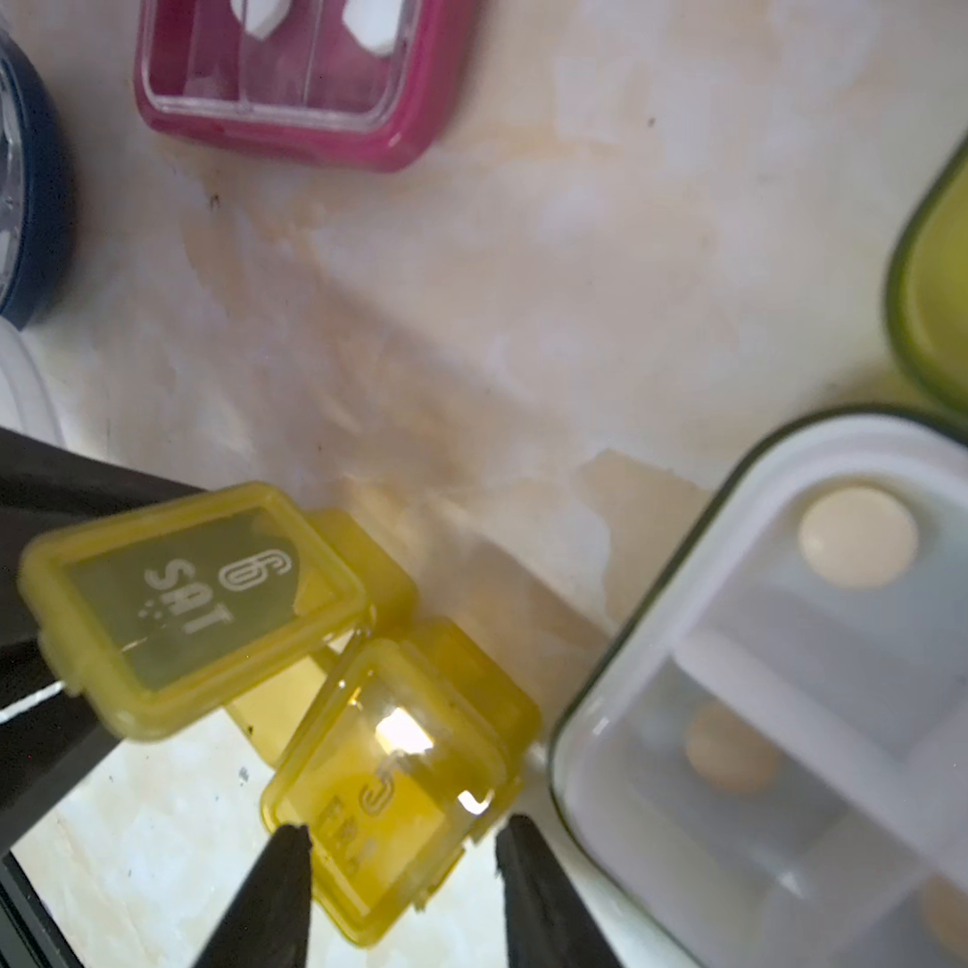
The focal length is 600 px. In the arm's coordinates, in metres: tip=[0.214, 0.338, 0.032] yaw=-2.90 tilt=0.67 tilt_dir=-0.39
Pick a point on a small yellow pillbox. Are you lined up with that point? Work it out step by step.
Small yellow pillbox: at (394, 808)
Spot straight below the gripper: (412, 865)
Error right in the image ≈ -0.001 m
Error up in the image ≈ 0.009 m
Image right, in the arm's axes = (cos(yaw), sin(yaw)) = (cos(-2.90), sin(-2.90)) = (-0.971, -0.239)
Image up, in the arm's axes = (-sin(yaw), cos(yaw)) = (0.239, -0.971)
Move = error right × image right + error up × image up = -0.001 × (-0.971, -0.239) + 0.009 × (0.239, -0.971) = (0.003, -0.008) m
Goal = tip + move = (0.214, 0.338) + (0.003, -0.008) = (0.217, 0.330) m
Distance to move = √(0.003² + (-0.008)²) = 0.009 m
Lined up (within 0.02 m)? 0.009 < 0.02, so yes
